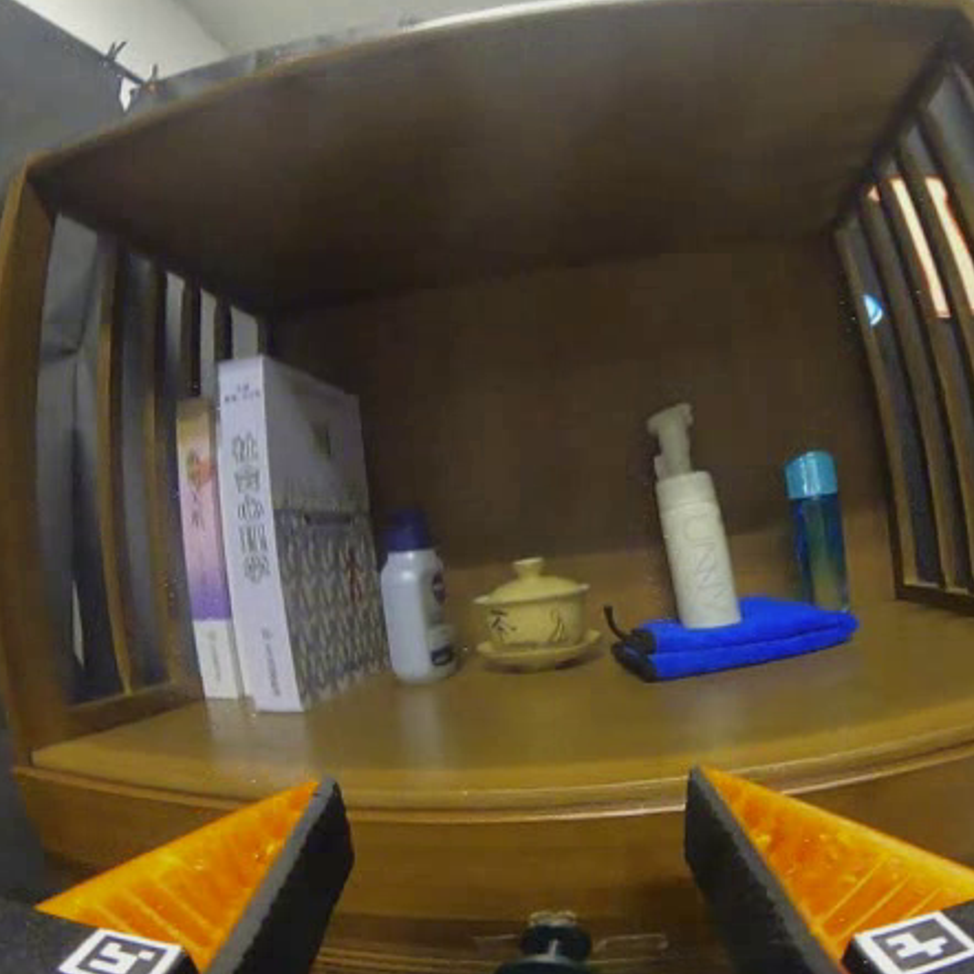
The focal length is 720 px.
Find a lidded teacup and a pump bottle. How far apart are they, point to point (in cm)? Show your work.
Lidded teacup: pixel (534, 613), depth ≈ 46.5 cm
Pump bottle: pixel (695, 525), depth ≈ 49.5 cm
Offset in the image plane ≈ 13.1 cm
Depth offset = 49.5 - 46.5 = 3.0 cm
Distance = √(offset in the image plane² + depth offset²) = √(13.1² + 3.0²) = 13.4 cm
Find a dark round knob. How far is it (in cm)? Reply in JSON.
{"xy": [545, 968], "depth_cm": 19.8}
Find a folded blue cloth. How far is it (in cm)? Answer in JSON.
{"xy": [732, 637], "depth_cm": 40.7}
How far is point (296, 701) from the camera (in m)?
0.394
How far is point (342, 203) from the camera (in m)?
0.445
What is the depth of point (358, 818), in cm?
24.6
